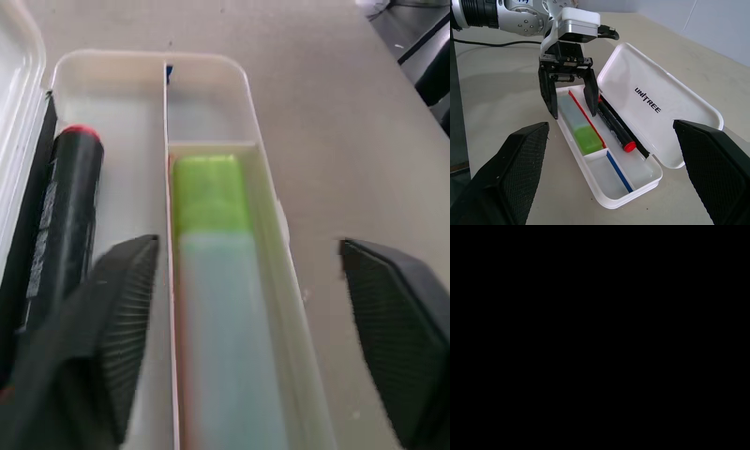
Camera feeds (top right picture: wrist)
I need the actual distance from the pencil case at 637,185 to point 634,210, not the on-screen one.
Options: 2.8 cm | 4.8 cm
2.8 cm
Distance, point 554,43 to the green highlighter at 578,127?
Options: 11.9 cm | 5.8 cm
11.9 cm
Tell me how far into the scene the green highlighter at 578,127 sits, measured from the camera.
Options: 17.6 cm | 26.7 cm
26.7 cm
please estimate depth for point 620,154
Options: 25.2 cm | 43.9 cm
25.2 cm
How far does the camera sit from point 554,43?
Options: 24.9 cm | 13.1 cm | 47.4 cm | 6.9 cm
24.9 cm
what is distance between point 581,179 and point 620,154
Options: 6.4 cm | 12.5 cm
6.4 cm
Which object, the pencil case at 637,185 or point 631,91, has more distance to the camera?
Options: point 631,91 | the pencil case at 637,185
point 631,91
